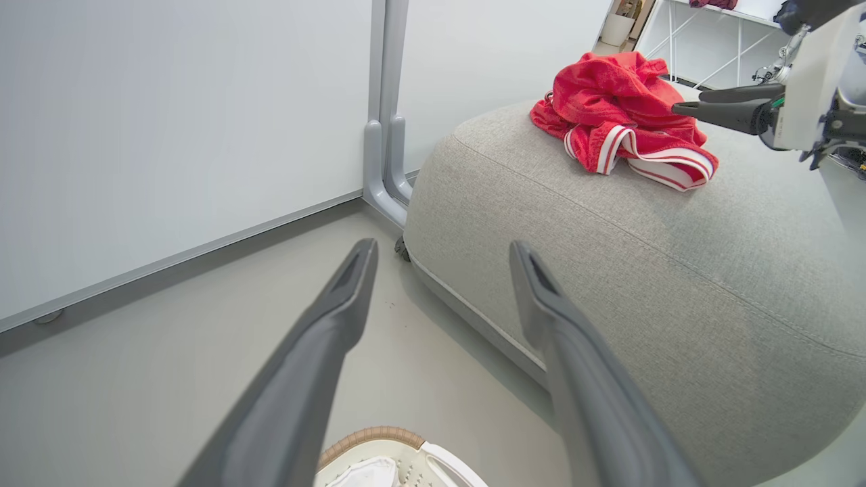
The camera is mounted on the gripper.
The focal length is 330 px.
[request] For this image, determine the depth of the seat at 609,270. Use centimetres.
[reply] 34.7 centimetres.
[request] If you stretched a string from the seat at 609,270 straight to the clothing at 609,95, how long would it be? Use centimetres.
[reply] 19.7 centimetres.
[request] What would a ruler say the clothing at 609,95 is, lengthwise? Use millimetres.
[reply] 203 millimetres.
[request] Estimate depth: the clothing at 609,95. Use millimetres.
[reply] 369 millimetres.
